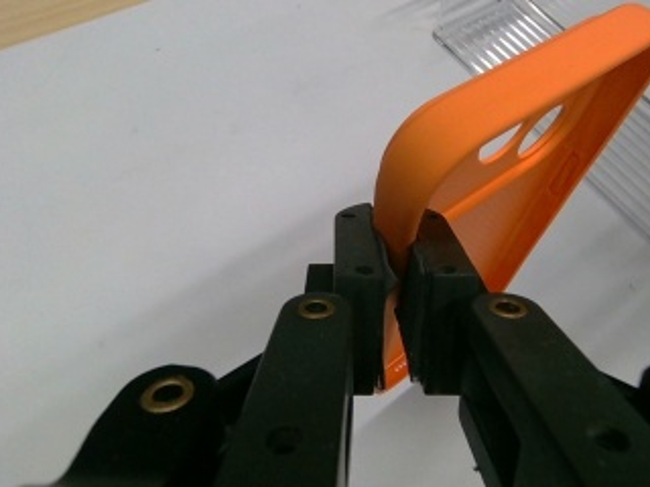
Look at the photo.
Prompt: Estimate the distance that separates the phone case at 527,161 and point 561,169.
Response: 0.014 meters

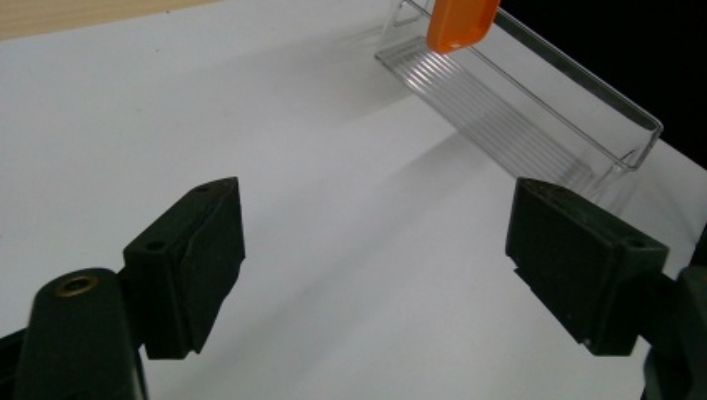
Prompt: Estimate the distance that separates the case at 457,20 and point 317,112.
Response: 0.136 meters

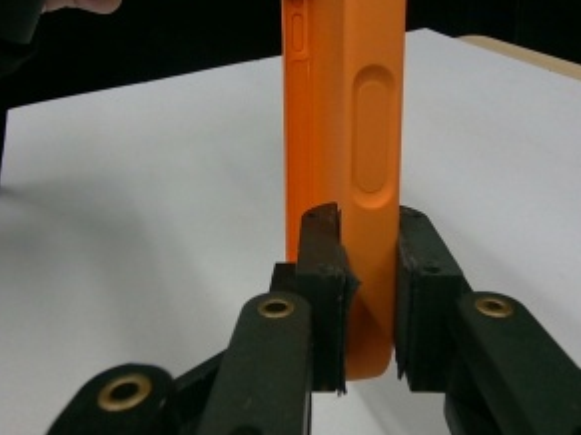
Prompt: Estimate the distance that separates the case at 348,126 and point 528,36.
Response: 1.632 meters

